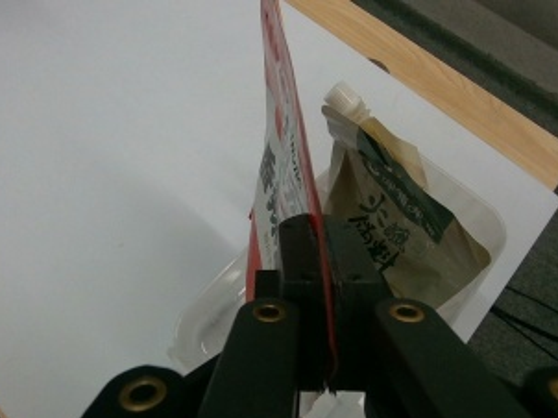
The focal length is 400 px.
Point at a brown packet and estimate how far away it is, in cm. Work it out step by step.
Position in the image: (429, 258)
Endpoints: (331, 134), (461, 288)
Size in pixels = √((461 − 331)² + (288 − 134)²) = 202 px
Actual size ≈ 12.9 cm
Depth = focal length × actual size / size in pixels = 400 × 12.9 / 202 = 25.5 cm
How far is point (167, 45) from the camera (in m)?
0.463
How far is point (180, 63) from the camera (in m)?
0.453
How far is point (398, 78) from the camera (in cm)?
49.5
